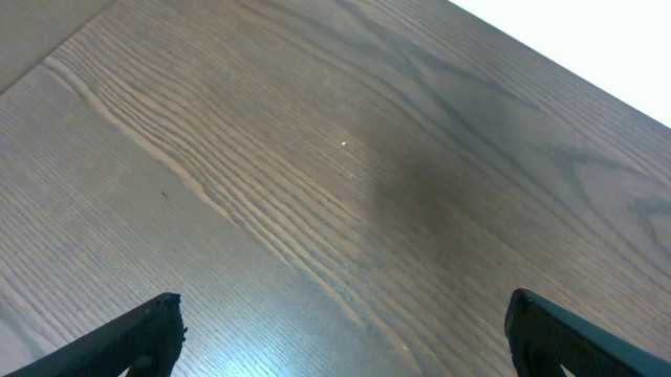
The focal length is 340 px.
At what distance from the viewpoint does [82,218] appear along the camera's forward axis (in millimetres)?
328

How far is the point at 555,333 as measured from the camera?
7.6 centimetres

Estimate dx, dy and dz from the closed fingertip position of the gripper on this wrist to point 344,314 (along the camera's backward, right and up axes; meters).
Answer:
(-0.209, 0.007, -0.079)

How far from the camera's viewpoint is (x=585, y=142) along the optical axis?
1.152ft

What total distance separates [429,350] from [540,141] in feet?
0.78

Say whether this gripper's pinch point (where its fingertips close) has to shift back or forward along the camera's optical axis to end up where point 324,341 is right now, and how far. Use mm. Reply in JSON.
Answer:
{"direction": "forward", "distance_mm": 203}

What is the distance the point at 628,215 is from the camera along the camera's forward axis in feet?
1.08

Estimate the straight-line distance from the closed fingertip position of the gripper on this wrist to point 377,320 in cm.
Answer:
22.7

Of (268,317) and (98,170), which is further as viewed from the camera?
(98,170)

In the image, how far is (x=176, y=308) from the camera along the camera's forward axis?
95 millimetres

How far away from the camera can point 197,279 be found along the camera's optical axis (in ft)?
1.03

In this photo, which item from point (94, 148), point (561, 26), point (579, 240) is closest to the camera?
point (579, 240)

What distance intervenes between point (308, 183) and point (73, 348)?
27.7cm

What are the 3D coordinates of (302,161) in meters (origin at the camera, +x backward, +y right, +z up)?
(-0.344, -0.036, 0.028)

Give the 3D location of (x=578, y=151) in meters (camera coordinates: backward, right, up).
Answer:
(-0.348, 0.249, 0.039)

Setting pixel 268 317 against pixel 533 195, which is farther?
pixel 533 195

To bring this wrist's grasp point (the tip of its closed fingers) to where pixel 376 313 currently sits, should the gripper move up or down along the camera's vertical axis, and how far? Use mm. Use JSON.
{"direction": "down", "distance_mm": 78}

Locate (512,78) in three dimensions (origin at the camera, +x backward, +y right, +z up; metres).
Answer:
(-0.372, 0.192, 0.123)

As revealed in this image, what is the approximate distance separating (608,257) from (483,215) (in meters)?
0.12

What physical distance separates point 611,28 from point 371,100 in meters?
0.27

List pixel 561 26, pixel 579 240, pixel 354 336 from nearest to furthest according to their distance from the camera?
pixel 354 336 < pixel 579 240 < pixel 561 26

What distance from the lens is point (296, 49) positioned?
1.250 ft

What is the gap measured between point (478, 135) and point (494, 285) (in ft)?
0.49

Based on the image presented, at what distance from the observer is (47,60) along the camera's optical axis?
1.236 ft

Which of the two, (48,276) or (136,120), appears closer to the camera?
(48,276)

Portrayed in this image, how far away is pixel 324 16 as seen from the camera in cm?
39.4
